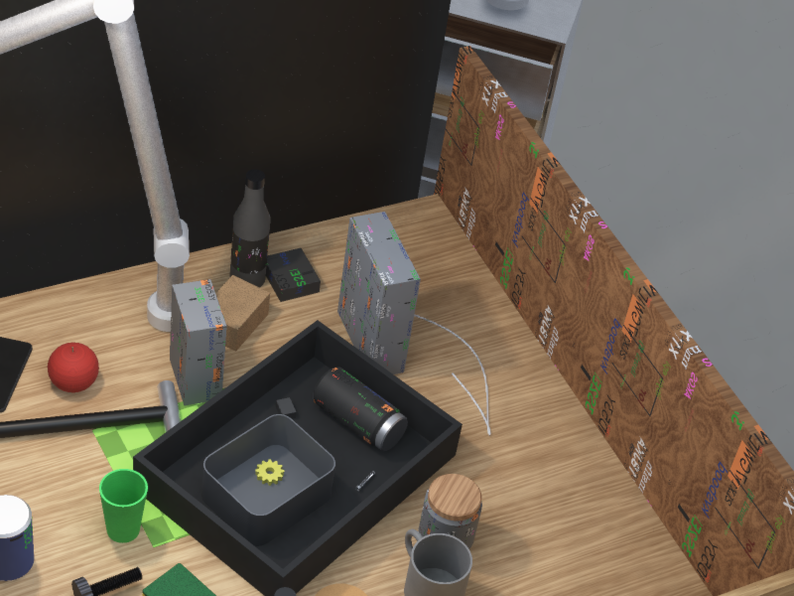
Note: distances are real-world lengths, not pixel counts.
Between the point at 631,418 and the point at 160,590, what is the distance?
0.766m

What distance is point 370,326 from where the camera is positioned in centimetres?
275.6

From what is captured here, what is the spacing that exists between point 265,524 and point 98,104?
2.422ft

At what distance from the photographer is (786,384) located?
4.016 metres

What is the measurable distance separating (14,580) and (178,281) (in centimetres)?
55.8

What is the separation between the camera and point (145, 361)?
2.785 meters

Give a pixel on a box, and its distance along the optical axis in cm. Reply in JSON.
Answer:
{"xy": [197, 341], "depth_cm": 262.9}

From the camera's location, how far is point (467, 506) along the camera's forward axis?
8.285ft

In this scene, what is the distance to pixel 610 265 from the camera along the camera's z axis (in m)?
2.634

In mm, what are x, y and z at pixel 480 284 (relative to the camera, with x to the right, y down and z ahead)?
(144, -23, 2994)

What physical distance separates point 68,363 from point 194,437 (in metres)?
0.225

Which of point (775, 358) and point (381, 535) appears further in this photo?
point (775, 358)

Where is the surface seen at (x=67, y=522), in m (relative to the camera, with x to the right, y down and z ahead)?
(-0.479, 0.328, 2.549)

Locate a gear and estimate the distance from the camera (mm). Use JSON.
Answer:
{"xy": [269, 477], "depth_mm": 2630}

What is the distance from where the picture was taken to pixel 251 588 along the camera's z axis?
2507 millimetres

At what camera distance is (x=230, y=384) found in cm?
267.0

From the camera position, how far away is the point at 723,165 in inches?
178.74

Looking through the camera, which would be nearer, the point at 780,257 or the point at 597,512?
the point at 597,512

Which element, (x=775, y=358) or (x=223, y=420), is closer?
(x=223, y=420)
